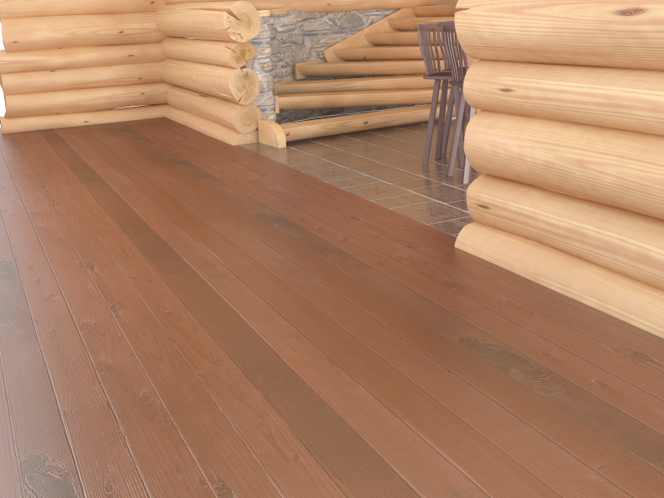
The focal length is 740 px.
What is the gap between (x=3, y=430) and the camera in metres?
2.94

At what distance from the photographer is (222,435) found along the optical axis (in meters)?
2.84

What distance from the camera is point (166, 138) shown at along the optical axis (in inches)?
368

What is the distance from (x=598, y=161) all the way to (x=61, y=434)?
9.03ft

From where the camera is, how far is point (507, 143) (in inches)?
169

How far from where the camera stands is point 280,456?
106 inches

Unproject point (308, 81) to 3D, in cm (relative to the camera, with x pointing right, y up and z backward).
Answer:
(-31, 221, -980)

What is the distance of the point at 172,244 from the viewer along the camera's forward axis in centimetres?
514

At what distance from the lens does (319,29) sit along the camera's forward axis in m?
10.2

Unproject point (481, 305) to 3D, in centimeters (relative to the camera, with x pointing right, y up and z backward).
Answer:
(78, -29, -393)

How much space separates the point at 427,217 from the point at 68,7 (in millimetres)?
7253

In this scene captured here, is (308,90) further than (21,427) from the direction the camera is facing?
Yes

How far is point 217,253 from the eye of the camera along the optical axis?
493cm

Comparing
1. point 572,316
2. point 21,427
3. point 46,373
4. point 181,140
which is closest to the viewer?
point 21,427

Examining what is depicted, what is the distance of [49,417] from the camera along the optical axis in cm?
302

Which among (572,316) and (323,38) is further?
(323,38)

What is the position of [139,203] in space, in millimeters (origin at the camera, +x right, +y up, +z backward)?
(-1628, 384, -6273)

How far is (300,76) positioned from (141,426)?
7.78 m

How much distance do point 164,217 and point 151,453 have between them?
3.31 m

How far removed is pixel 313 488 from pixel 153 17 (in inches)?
380

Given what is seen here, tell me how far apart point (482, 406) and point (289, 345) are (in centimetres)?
100

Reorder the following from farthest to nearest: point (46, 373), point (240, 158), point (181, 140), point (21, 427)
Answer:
point (181, 140) > point (240, 158) > point (46, 373) > point (21, 427)

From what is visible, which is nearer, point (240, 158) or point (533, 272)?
point (533, 272)
